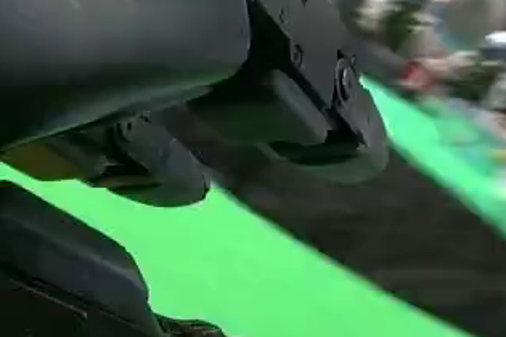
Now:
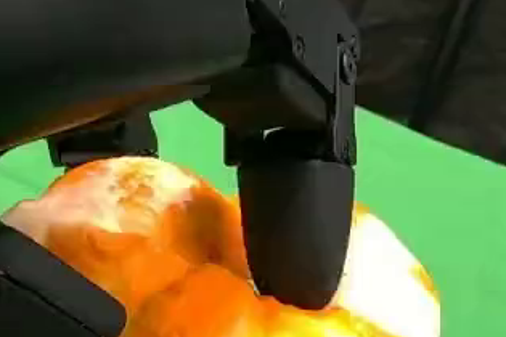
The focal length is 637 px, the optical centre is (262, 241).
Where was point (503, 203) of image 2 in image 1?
[278, 268]
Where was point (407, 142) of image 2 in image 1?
[214, 202]
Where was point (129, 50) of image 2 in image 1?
on the gripper
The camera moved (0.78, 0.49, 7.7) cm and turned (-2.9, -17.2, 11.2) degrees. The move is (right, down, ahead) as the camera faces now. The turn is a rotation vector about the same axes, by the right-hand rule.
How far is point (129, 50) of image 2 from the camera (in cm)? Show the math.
In image 1: it moves with the camera, so can't triangulate
Estimated depth ≈ 7.1 cm
